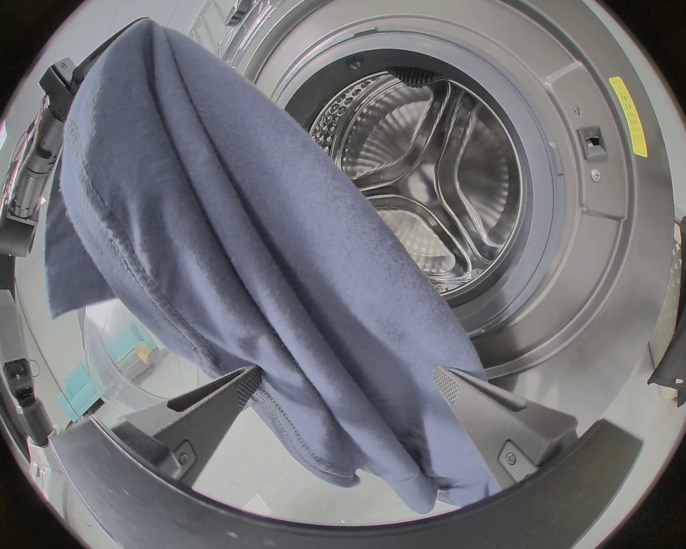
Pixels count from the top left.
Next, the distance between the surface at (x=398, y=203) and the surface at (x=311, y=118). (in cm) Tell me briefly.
Taking depth into account, the surface at (x=398, y=203) and the surface at (x=311, y=118) are 28.5 cm apart.
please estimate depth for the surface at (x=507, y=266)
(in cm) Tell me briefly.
The surface at (x=507, y=266) appears at a camera distance of 14.6 cm.
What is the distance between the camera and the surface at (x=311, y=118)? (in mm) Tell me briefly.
The z-distance from the camera to the surface at (x=311, y=118) is 191 mm.
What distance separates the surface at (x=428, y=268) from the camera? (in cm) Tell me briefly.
From the lens, the surface at (x=428, y=268) is about 45.4 cm away.
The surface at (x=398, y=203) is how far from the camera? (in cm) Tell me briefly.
The camera is separated from the surface at (x=398, y=203) by 41.7 cm.
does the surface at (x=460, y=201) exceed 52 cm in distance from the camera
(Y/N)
N
